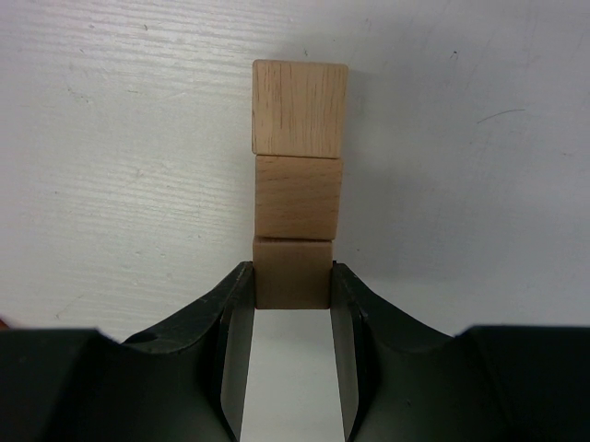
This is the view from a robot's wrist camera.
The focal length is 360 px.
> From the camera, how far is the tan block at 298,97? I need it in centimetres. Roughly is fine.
11cm
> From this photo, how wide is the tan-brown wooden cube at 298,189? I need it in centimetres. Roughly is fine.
3cm
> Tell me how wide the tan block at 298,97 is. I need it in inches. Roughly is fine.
1in
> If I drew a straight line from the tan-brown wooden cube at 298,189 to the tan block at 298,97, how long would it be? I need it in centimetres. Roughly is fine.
3cm
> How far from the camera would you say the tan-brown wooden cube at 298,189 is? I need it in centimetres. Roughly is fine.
12cm
